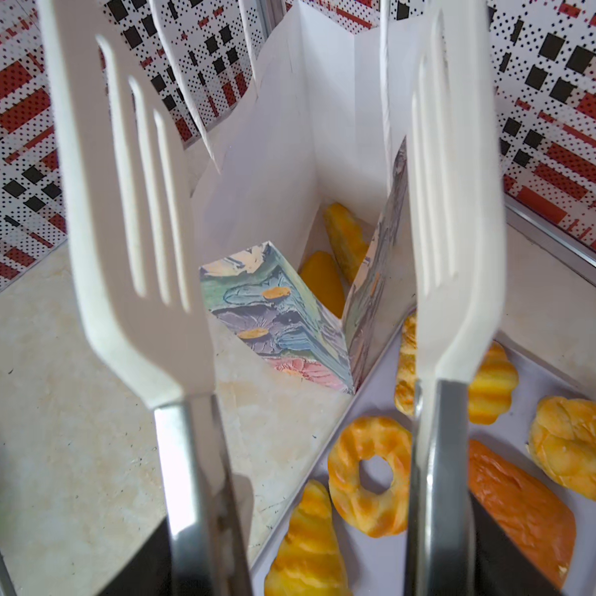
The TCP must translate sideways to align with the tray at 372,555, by 54 millimetres to the right.
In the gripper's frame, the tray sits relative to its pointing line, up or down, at 287 millimetres down.
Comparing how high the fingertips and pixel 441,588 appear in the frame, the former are higher.
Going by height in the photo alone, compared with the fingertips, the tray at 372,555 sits lower.
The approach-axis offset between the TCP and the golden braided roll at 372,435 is 189 millimetres.
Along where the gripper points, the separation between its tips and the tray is 126 millimetres.
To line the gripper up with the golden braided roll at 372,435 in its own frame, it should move 57 millimetres to the right and 199 millimetres down.
